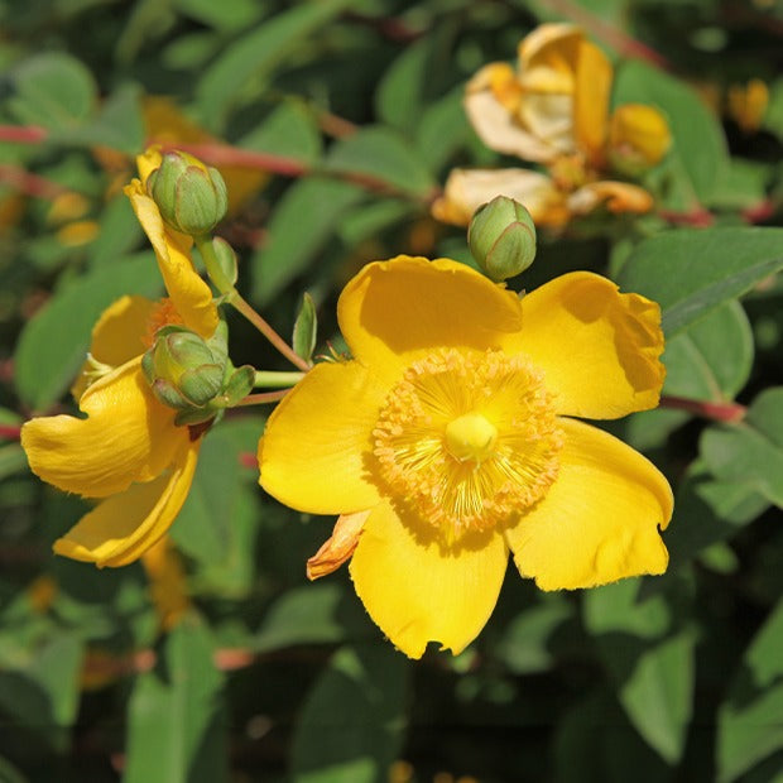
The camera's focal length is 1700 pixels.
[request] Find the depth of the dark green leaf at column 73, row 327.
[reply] 32.0 cm
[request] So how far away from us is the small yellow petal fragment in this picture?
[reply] 24.1 cm
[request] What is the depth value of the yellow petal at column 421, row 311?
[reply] 24.9 cm
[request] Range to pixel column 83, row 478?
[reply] 24.0 cm
